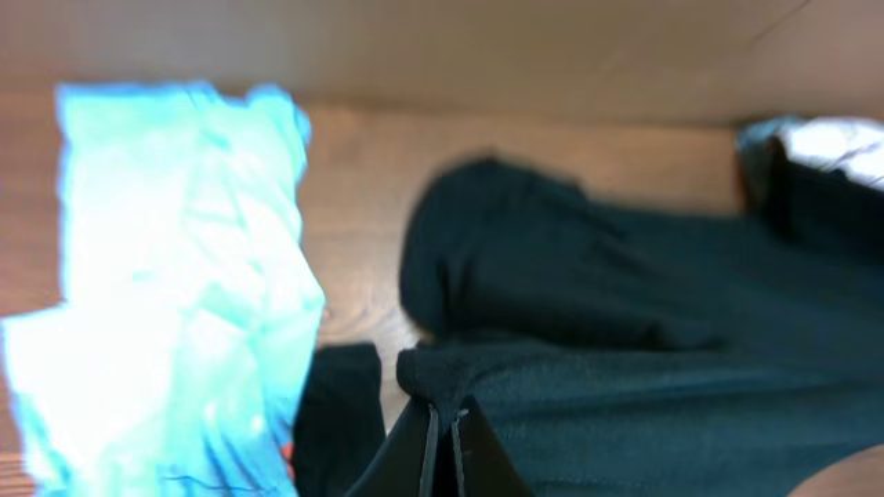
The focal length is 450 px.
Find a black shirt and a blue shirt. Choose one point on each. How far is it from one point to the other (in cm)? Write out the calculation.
Black shirt: at (623, 318), depth ~ 45.1 cm
Blue shirt: at (165, 276), depth ~ 42.8 cm
Difference across the image ~ 45.1 cm
Depth difference = 45.1 - 42.8 = 2.3 cm
Distance = sqrt(difference across the image**2 + depth difference**2) = sqrt(45.1**2 + 2.3**2) = 45.2 cm
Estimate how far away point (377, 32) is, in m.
0.42
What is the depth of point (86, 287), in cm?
43.2
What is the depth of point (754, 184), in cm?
61.9
